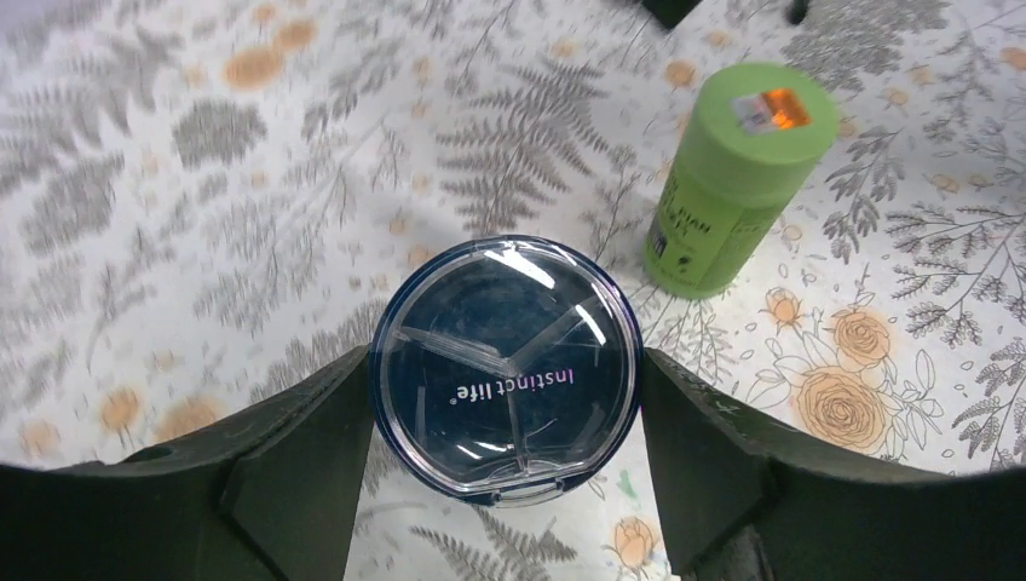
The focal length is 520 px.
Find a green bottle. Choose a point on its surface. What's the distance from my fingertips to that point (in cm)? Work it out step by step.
Where the fingertips would meet: pixel (507, 361), depth: about 14.9 cm
Green bottle: pixel (760, 133), depth: about 18.0 cm
Ahead = object depth - fingertip depth = 18.0 - 14.9 = 3.1 cm
Right of the fingertips: about 8.8 cm
Down from the fingertips: about -7.5 cm
Total distance = sqrt(ahead^2 + right^2 + down^2) = sqrt(3.1^2 + 8.8^2 + (-7.5)^2) = 12.0 cm
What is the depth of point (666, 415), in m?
0.12
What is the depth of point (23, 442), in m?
0.25
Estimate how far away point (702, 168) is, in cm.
19.4
